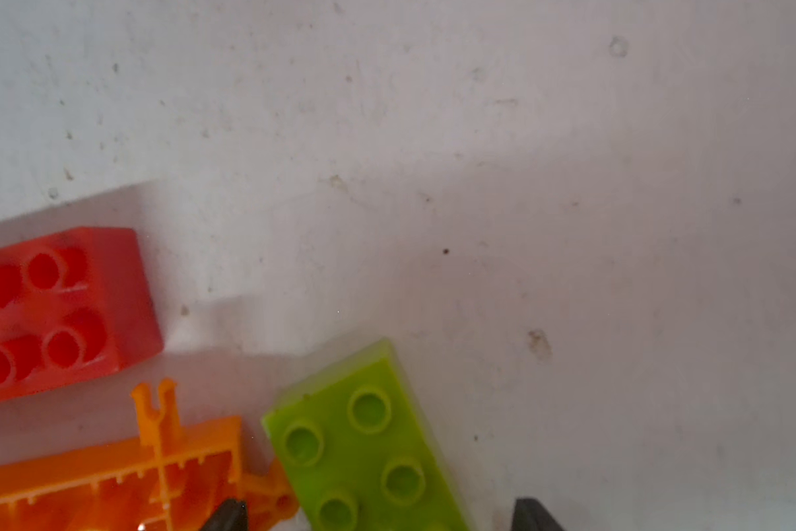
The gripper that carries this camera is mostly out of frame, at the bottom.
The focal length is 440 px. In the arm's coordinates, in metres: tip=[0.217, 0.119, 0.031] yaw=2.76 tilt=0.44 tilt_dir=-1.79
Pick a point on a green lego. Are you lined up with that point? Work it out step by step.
Green lego: at (388, 495)
Going straight down, the gripper lands at: (371, 514)
Offset right in the image: about 0.004 m
Offset up in the image: about 0.005 m
Image right, in the arm's axes = (cos(yaw), sin(yaw)) = (cos(2.76), sin(2.76)) = (-0.928, 0.372)
Image up, in the arm's axes = (-sin(yaw), cos(yaw)) = (-0.372, -0.928)
Move = offset right * image right + offset up * image up = 0.004 * (-0.928, 0.372) + 0.005 * (-0.372, -0.928) = (-0.006, -0.003) m
Target = tip + move = (0.217, 0.119) + (-0.006, -0.003) = (0.211, 0.116) m
Distance to move = sqrt((-0.006)^2 + (-0.003)^2) = 0.007 m
Lined up (within 0.02 m)? 0.007 < 0.02, so yes
